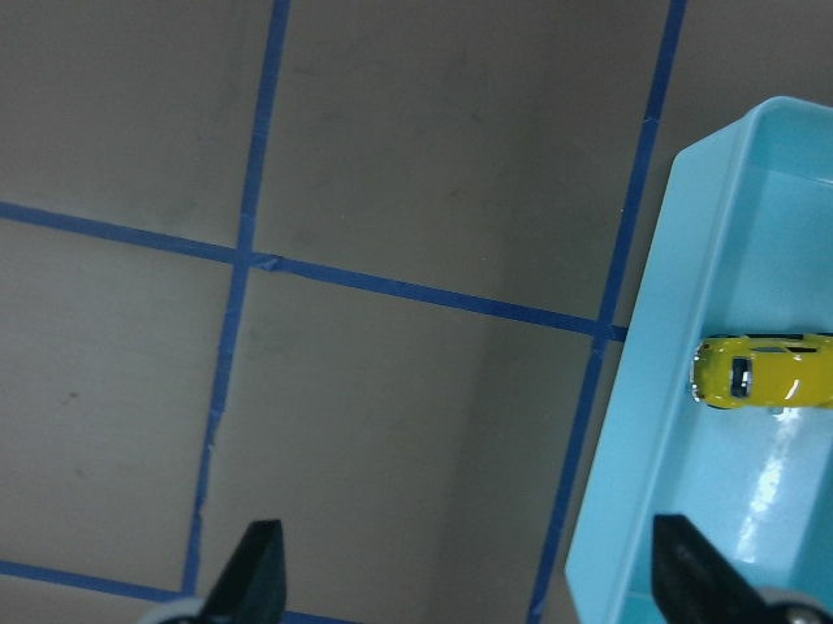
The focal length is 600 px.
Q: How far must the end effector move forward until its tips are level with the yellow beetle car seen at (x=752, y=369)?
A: ~207 millimetres.
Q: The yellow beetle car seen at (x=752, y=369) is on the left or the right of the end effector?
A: Right.
